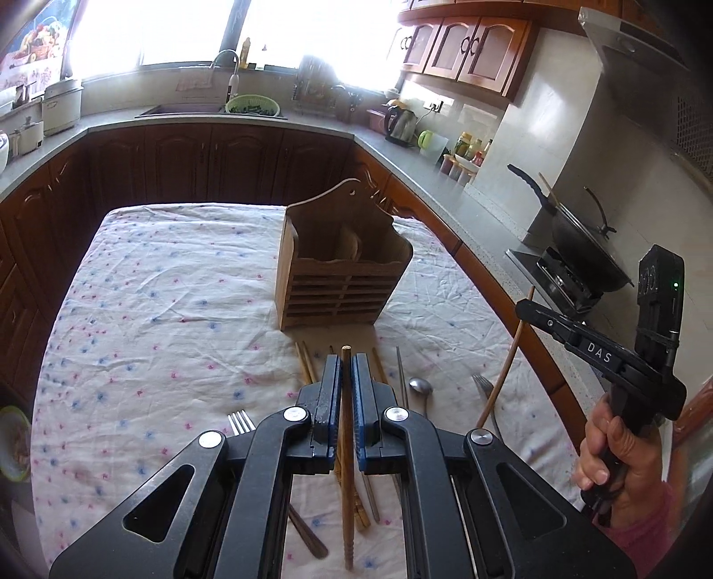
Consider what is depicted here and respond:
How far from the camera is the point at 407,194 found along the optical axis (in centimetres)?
90.1

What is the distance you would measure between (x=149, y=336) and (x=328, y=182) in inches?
52.66

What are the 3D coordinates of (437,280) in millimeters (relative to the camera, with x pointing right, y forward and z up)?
(192, 539, 24)

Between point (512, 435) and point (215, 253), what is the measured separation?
547 millimetres

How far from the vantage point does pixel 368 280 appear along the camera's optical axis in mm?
331

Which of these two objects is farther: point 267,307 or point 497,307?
point 497,307

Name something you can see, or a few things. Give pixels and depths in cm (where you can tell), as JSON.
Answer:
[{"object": "big table", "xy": [156, 290], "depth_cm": 32.5}, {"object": "fork", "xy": [484, 388], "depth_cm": 36.3}, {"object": "wooden utensil holder", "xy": [341, 272], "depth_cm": 30.6}, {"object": "light wooden chopstick", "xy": [346, 446]}, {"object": "metal spoon", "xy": [421, 388], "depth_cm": 33.4}, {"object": "spoon handle", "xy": [308, 535]}]

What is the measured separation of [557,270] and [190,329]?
878 mm

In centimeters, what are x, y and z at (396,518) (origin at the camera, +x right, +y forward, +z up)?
(5.5, 20.8, -23.2)

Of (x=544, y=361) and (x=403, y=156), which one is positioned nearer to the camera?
(x=544, y=361)

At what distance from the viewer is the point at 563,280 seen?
60.9 centimetres

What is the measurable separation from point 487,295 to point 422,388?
39.1cm

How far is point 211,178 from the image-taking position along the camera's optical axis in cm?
119.7

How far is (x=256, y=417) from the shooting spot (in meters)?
0.256

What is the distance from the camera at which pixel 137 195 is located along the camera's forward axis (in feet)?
3.542

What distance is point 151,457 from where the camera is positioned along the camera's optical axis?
182 millimetres

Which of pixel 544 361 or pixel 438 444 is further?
pixel 544 361

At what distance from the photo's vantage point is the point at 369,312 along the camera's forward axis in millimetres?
382
